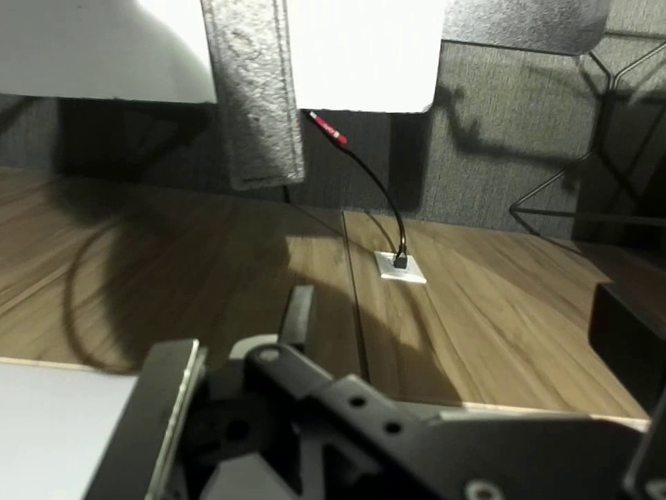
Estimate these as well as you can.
### What depth does the camera see the point at (287, 119) at? Reply in plain English.
It's roughly 0.33 m from the lens.

### What depth does the camera see the point at (189, 355) at? Reply in plain English.
It's roughly 0.11 m from the lens.

### What depth does the camera see the point at (556, 161) at? Reply in plain English.
It's roughly 1.36 m from the lens.

### What depth does the camera see the point at (585, 295) at? Reply in plain English.
It's roughly 0.98 m from the lens.

### What depth does the camera see the point at (383, 205) at? Reply in plain English.
It's roughly 1.39 m from the lens.

### What depth does the camera see the point at (0, 160) at? Reply in plain English.
It's roughly 1.39 m from the lens.

### What distance separates the point at (177, 131) from the camera? Reply in plain English.
About 1.36 m from the camera.

